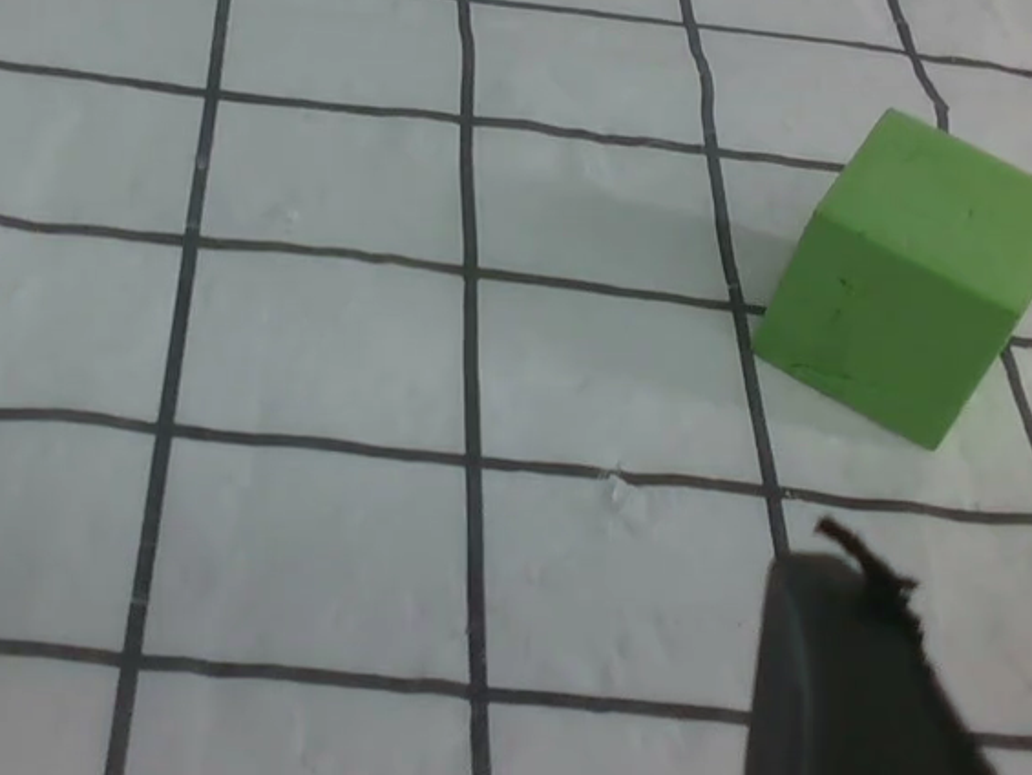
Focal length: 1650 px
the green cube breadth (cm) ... 3.4
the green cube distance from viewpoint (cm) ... 25.6
